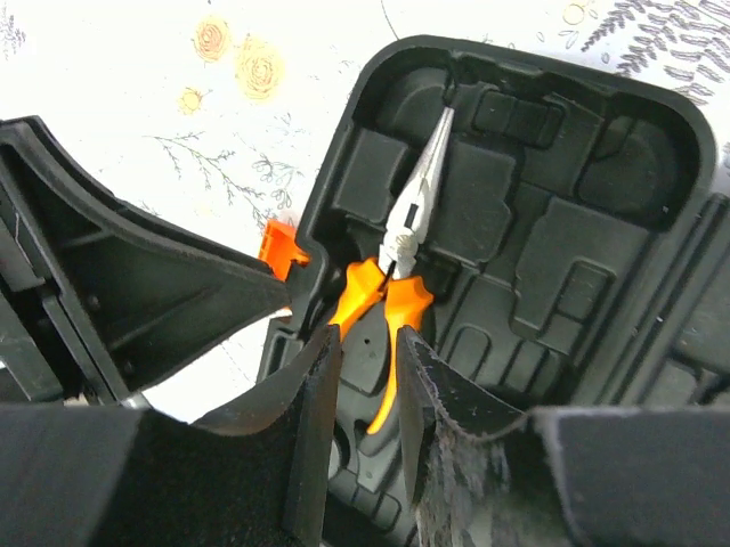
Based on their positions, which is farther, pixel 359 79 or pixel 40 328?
pixel 359 79

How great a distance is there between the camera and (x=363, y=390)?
0.23m

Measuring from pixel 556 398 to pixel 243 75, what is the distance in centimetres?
23.8

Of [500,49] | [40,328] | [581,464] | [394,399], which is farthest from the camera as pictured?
[394,399]

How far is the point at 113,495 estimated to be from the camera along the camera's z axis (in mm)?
30

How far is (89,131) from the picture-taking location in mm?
312

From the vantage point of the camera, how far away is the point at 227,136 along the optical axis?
0.27 metres

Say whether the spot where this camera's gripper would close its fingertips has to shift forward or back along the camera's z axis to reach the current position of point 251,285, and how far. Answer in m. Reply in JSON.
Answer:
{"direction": "forward", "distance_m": 0.051}

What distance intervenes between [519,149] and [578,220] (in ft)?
0.13

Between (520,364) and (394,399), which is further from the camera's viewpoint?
(394,399)

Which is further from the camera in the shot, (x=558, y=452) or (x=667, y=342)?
(x=667, y=342)

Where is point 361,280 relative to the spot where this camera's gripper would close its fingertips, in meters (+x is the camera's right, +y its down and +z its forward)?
(-0.003, -0.018, 0.054)

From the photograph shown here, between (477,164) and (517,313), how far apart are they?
65mm

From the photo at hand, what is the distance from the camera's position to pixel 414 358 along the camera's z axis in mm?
109

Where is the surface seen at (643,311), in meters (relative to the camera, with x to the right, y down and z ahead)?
(0.108, 0.013, 0.174)

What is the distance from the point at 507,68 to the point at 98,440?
185 millimetres

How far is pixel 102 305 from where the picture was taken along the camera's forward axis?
16.3 centimetres

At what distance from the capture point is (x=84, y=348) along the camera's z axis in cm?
15.8

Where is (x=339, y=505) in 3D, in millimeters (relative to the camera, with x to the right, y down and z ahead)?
(-16, 126, 246)

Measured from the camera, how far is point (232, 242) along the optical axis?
0.28m

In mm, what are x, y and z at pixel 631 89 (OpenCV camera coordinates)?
(95, -68, 159)

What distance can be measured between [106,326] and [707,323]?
0.23 metres

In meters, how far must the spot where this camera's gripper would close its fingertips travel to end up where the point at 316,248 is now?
0.07

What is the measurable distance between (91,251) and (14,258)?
0.02 metres

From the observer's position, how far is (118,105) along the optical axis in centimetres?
29.9

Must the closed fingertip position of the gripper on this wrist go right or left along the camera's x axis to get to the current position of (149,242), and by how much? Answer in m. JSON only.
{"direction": "left", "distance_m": 0.080}

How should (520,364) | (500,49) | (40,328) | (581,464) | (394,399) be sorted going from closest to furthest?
(581,464), (40,328), (500,49), (520,364), (394,399)
